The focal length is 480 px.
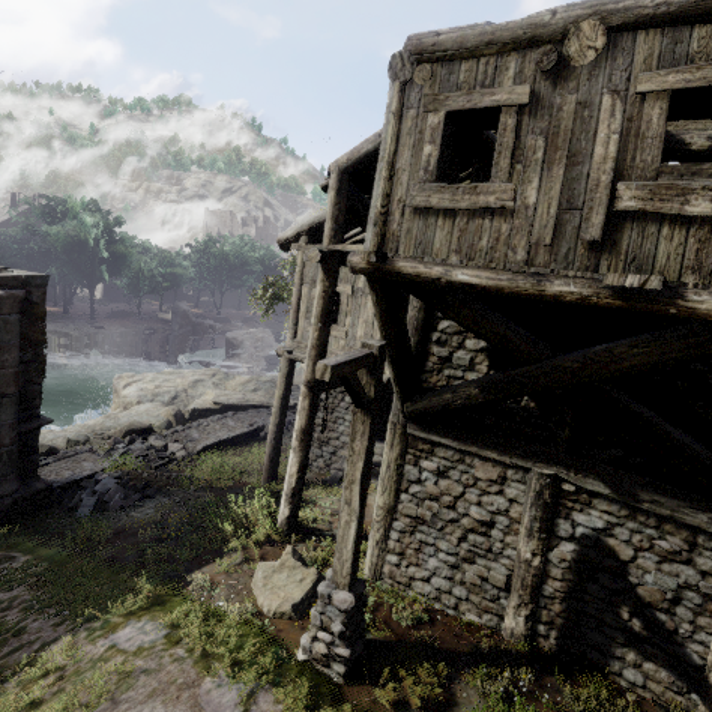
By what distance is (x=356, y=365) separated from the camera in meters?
6.04

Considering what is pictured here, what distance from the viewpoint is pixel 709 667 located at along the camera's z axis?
7.12m

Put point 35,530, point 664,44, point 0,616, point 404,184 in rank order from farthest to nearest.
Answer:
point 35,530 > point 0,616 > point 404,184 > point 664,44

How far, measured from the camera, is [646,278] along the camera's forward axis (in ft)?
15.6

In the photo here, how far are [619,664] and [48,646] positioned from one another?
319 inches

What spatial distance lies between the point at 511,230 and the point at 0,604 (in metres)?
9.69

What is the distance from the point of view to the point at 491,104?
5.65 metres

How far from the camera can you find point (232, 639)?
7.40 metres

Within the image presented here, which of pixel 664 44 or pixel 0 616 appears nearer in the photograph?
pixel 664 44

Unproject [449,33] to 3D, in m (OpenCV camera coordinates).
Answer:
(1.18, -4.10, 5.84)

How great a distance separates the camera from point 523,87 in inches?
215

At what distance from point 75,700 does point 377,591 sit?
496 cm

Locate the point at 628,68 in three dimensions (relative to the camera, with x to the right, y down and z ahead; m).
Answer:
(2.85, -3.05, 5.04)

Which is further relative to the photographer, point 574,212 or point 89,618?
point 89,618

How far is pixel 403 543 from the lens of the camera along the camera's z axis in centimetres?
923

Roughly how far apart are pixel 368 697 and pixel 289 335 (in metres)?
8.58

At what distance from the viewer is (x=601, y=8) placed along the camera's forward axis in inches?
198

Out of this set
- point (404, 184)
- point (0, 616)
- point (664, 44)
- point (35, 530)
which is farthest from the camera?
point (35, 530)

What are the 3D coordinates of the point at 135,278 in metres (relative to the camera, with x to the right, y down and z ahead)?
(-26.37, -9.34, 54.75)

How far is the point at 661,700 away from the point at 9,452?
518 inches

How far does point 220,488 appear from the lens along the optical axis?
13993mm

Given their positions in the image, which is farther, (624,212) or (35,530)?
(35,530)

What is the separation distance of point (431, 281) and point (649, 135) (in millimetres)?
2702
